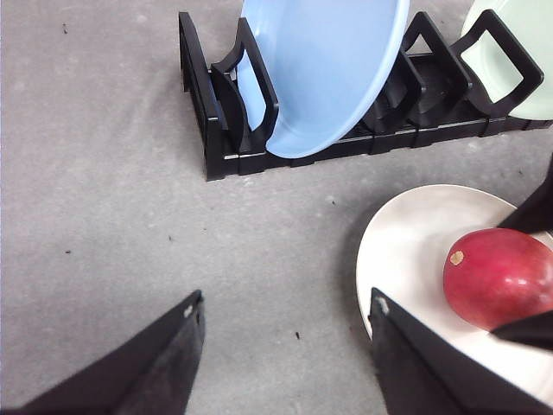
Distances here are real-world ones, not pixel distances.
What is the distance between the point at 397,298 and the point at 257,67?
0.22 meters

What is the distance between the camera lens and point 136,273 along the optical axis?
297 mm

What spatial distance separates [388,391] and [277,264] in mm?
218

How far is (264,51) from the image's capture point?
14.88 inches

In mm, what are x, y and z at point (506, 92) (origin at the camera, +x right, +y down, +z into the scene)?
(242, -127, 436)

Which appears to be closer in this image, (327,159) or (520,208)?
(520,208)

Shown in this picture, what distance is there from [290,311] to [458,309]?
0.413 feet

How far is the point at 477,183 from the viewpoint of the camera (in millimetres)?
406

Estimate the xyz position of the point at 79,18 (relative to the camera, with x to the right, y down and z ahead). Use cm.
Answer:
(-22.1, -20.0, 41.7)

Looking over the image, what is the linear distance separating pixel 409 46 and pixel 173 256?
0.34 meters

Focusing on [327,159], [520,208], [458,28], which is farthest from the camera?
[458,28]

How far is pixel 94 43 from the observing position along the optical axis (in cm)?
40.4

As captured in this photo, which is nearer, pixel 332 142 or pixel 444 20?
pixel 332 142

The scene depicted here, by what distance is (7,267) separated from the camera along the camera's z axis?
0.28 metres

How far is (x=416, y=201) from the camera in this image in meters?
0.35

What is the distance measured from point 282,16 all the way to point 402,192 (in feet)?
0.66

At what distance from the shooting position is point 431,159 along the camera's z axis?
412 mm

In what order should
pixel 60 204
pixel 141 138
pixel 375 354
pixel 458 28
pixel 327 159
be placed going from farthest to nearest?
1. pixel 458 28
2. pixel 327 159
3. pixel 141 138
4. pixel 60 204
5. pixel 375 354

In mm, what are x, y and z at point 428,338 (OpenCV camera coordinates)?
(34, 32, 94)

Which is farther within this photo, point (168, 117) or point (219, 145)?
point (168, 117)

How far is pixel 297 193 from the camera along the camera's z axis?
361 millimetres

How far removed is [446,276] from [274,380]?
15.1 centimetres

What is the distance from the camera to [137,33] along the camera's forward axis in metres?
0.42
